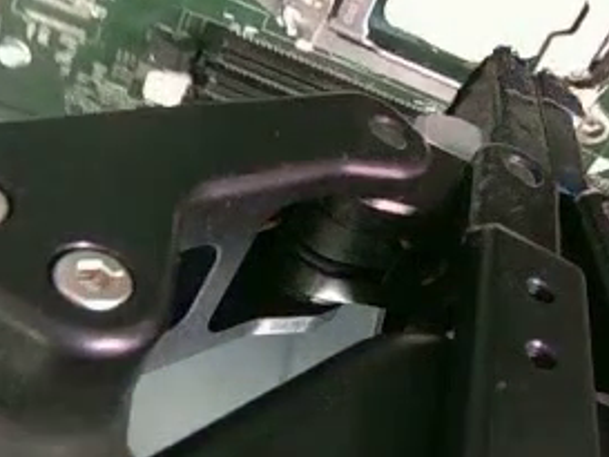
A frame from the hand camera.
> The point at 81,324 — depth? Reply in plain English.
Roughly 0.069 m from the viewpoint.
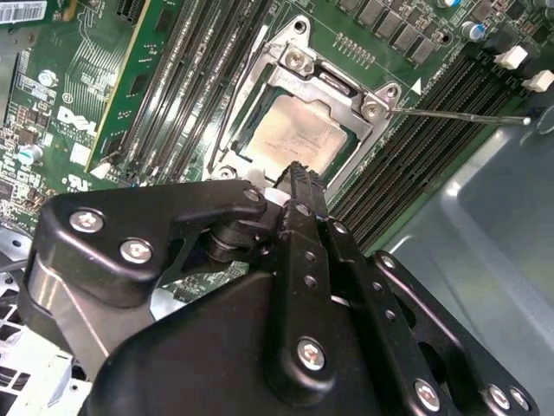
> The point at 233,84 — depth? Reply in plain English.
Roughly 0.167 m from the viewpoint.
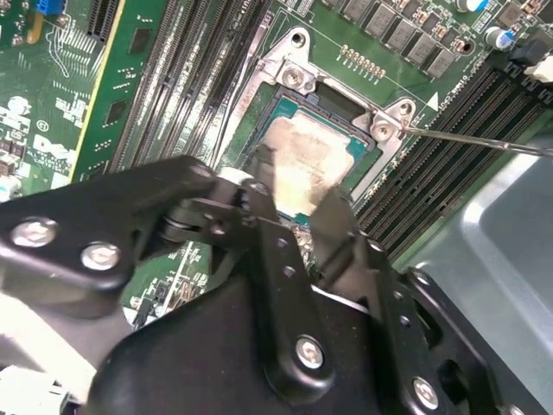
> The point at 317,33 — depth? Reply in plain English.
Roughly 0.134 m from the viewpoint.
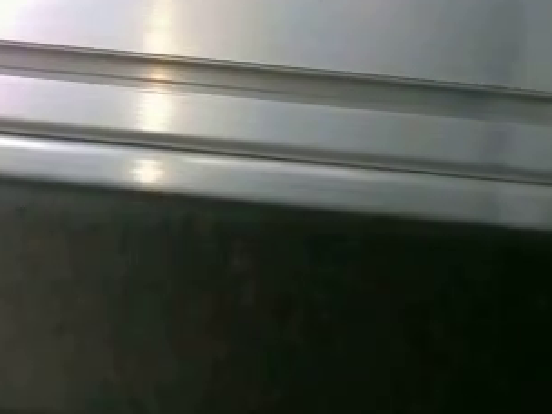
> The point at 325,140 — depth? Reply in plain English.
Roughly 0.196 m from the viewpoint.
